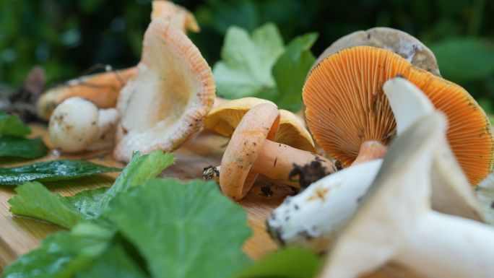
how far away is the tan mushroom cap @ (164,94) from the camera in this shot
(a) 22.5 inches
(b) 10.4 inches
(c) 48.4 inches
b
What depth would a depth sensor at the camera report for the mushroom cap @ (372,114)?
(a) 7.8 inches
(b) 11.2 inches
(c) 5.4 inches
a
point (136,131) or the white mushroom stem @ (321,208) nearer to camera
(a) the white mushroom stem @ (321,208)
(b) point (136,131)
a
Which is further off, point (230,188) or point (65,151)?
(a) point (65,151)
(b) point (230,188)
a
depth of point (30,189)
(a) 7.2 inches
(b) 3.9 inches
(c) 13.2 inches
a
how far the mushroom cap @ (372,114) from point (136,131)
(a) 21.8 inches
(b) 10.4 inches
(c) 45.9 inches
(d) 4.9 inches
d
